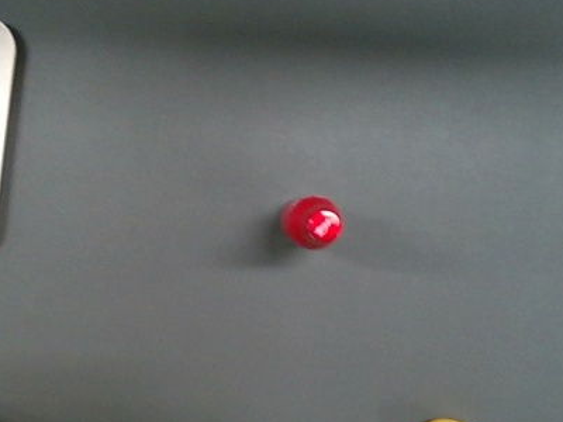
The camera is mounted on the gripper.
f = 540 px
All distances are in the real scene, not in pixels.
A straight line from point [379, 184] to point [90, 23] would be 377 millimetres long.
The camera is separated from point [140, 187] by 621 millimetres.
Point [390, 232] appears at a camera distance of 643 millimetres.
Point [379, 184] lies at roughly 643 millimetres from the camera.
